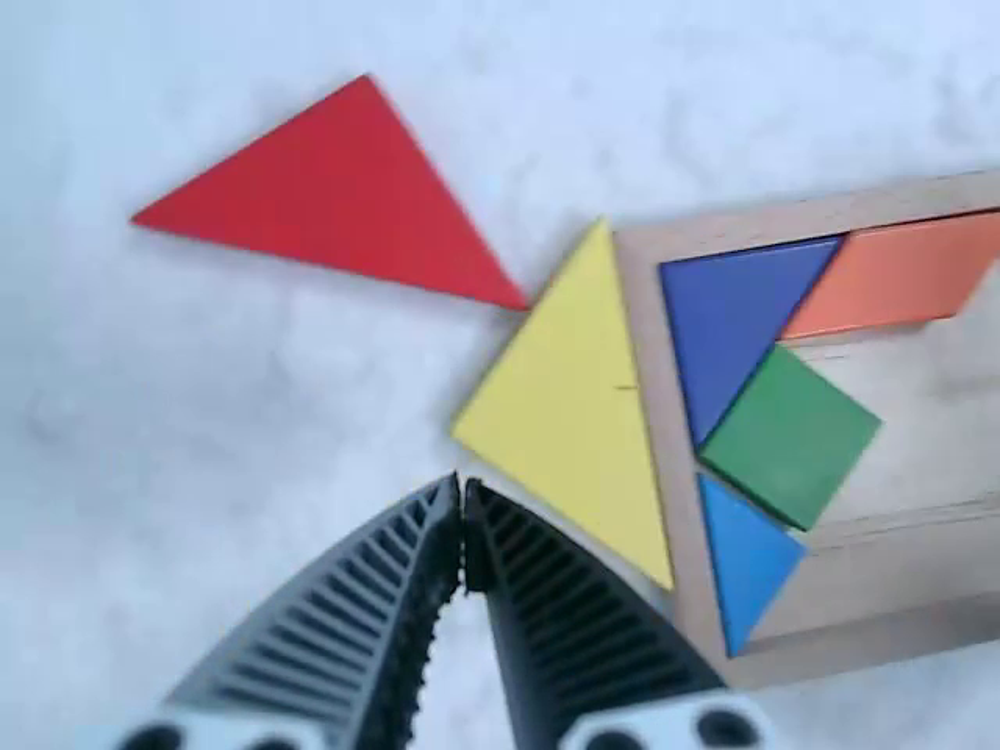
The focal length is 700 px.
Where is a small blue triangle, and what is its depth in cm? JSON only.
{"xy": [749, 547], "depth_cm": 18.0}
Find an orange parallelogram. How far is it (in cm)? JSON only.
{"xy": [907, 272], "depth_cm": 18.3}
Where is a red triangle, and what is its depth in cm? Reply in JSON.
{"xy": [328, 196], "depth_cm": 16.8}
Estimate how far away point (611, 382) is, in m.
0.177
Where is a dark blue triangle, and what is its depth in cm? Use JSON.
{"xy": [736, 328], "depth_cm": 18.0}
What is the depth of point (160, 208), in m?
0.165
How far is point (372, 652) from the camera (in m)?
0.087
